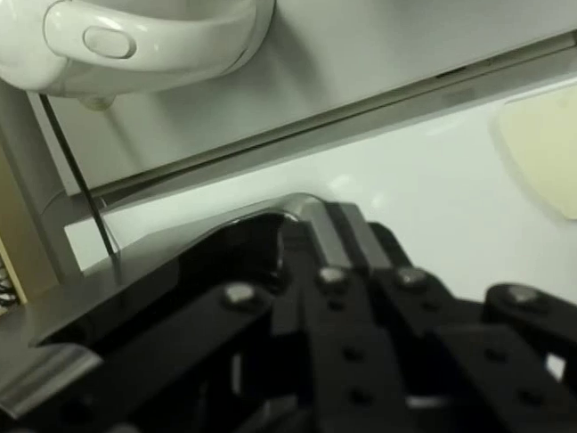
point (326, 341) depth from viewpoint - 10.5 centimeters
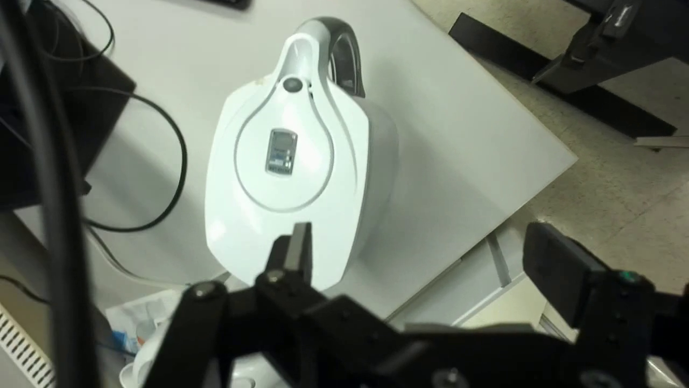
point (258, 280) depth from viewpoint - 11.3 centimeters
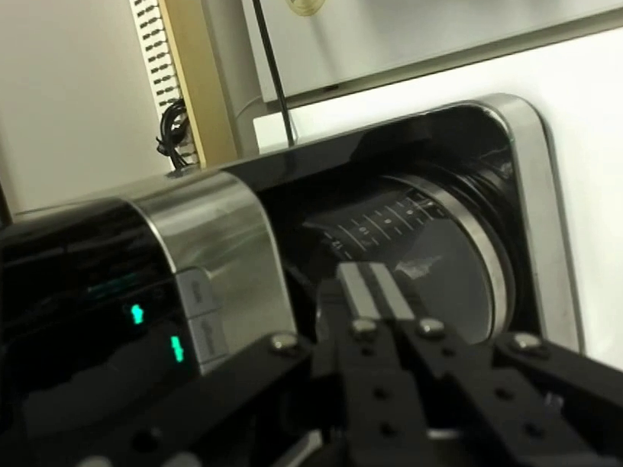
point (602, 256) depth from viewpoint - 34.7 centimeters
